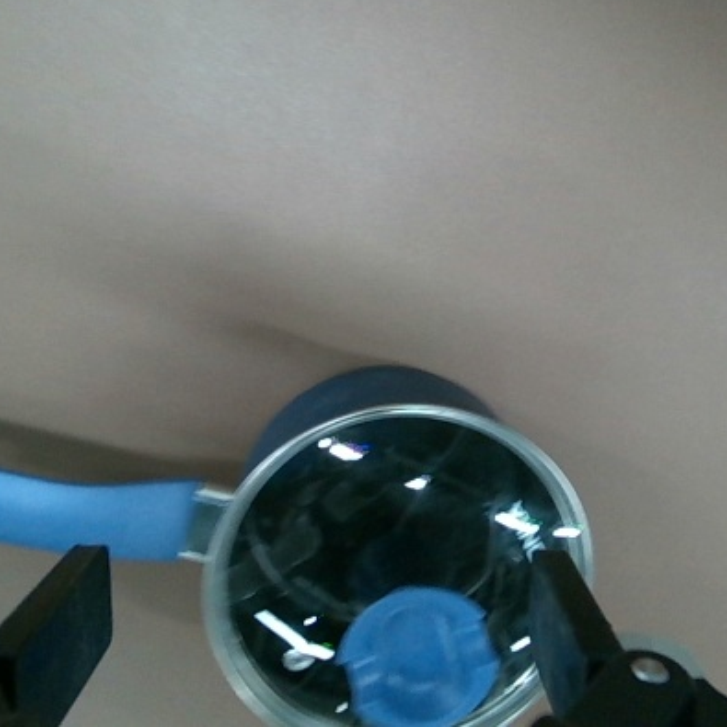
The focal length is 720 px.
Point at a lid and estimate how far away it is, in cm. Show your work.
Position in the image: (392, 514)
Endpoints: (207, 565), (589, 565)
Apparent size = 589 - 207 = 382 px
Physical size: about 18.0 cm
Distance from the camera = focal length * physical size / apparent size = 720 * 18.0 / 382 = 33.9 cm
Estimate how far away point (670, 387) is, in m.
0.409
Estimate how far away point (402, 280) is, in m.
0.385
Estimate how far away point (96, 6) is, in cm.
34.8
